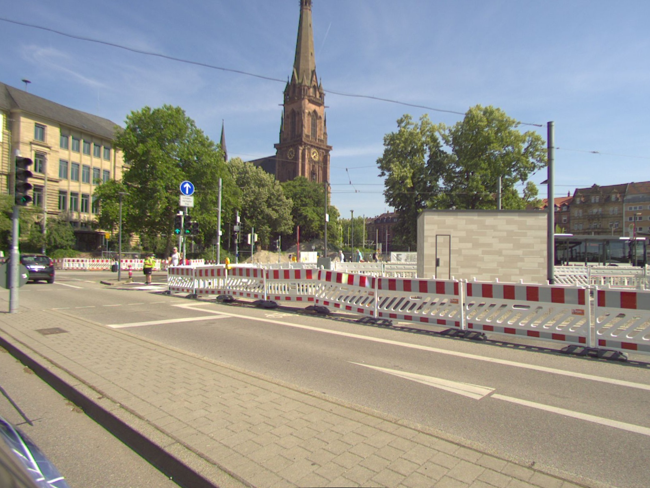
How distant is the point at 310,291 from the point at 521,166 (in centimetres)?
4307

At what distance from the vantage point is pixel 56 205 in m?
59.1

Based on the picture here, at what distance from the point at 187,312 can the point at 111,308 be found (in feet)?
7.66

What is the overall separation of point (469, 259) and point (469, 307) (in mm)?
1429

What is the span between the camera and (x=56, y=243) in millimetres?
46091

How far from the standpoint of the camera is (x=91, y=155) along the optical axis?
213 ft

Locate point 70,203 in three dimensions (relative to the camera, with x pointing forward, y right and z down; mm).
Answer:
(63700, -38621, -5924)

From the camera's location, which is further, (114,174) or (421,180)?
(114,174)

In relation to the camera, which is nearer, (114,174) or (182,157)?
(182,157)

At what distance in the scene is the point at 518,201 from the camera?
49.4m

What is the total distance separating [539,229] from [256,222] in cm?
5286

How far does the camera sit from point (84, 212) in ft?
210

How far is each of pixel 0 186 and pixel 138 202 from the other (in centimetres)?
1812

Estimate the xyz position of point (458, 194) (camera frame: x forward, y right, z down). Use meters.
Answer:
(51.84, 17.45, -6.24)

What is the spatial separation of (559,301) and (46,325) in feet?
29.8

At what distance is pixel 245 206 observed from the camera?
210 ft

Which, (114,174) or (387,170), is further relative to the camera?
(114,174)

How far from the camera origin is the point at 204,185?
54.2 meters

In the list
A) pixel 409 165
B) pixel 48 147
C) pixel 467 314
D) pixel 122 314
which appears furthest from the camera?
pixel 48 147

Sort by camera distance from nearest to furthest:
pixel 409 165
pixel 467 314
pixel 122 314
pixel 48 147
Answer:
pixel 122 314, pixel 467 314, pixel 409 165, pixel 48 147

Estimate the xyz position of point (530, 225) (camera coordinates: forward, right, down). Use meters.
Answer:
(11.88, 6.18, -0.52)

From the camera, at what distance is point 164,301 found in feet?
45.7

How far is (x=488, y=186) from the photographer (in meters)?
48.2
